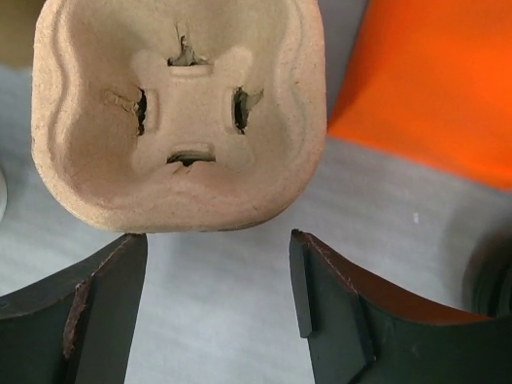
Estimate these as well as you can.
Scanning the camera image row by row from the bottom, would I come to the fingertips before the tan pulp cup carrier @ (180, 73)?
yes
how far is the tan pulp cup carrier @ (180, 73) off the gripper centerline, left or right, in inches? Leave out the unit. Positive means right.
-0.7
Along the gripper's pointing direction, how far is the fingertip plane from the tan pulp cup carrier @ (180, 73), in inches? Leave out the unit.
2.8
